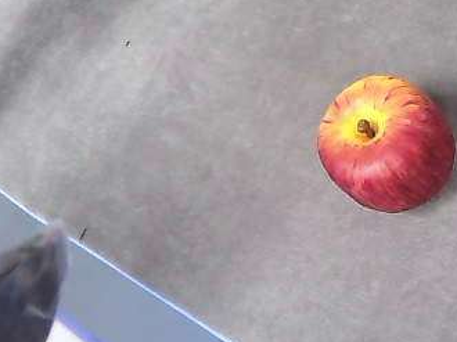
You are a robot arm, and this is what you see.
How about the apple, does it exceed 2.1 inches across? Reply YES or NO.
YES
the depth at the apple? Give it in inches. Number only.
12.5
